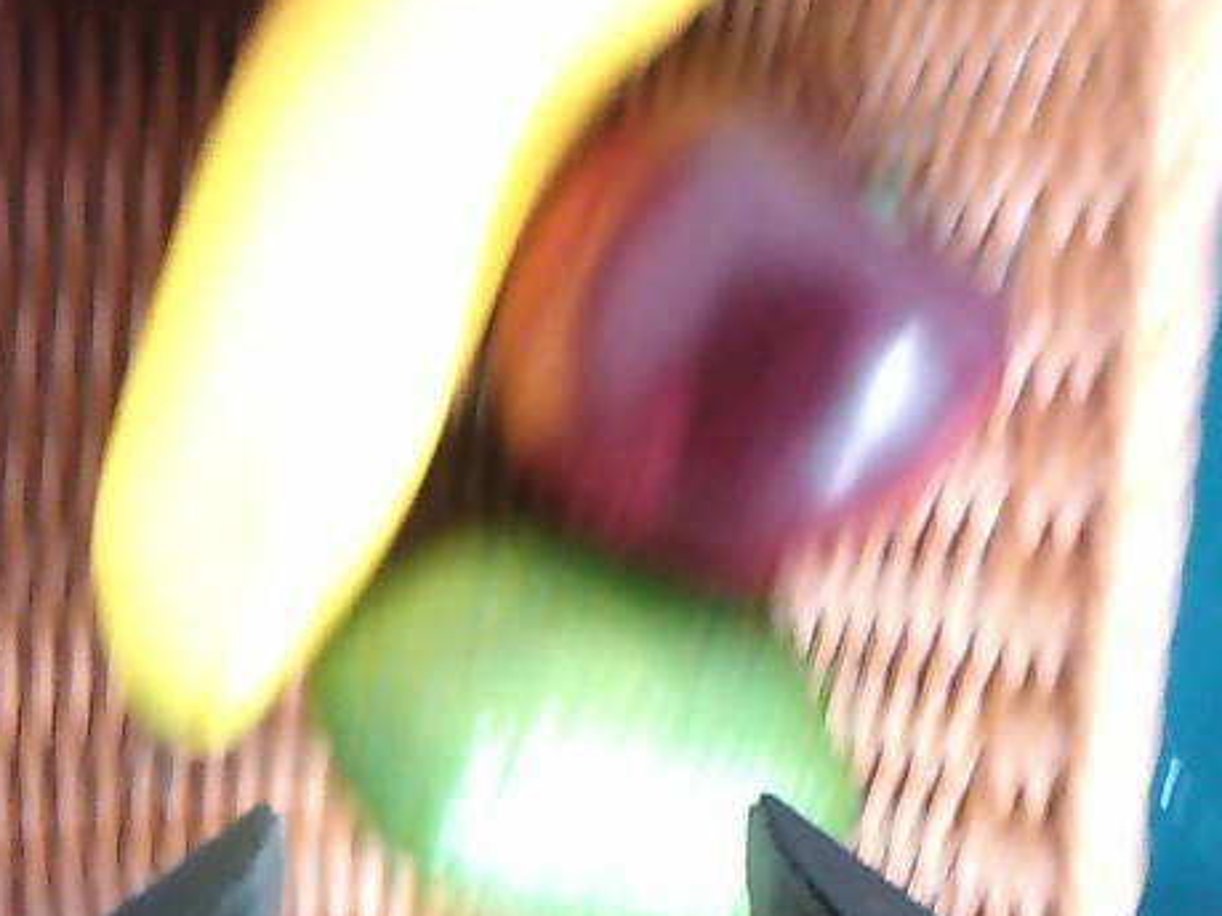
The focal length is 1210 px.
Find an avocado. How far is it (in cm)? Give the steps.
Position in the image: (581, 746)
Edges: (435, 889), (718, 599)
Size in pixels = √((718 − 435)² + (889 − 599)²) = 405 px
Real size ≈ 5.7 cm
Depth = focal length × real size / size in pixels = 1210 × 5.7 / 405 = 17.0 cm
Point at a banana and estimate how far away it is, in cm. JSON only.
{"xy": [336, 251], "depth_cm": 13.9}
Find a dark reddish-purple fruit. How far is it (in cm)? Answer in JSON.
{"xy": [765, 344], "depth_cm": 14.1}
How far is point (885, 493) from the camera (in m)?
0.149
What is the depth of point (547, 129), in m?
0.146
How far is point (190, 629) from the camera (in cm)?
14.9
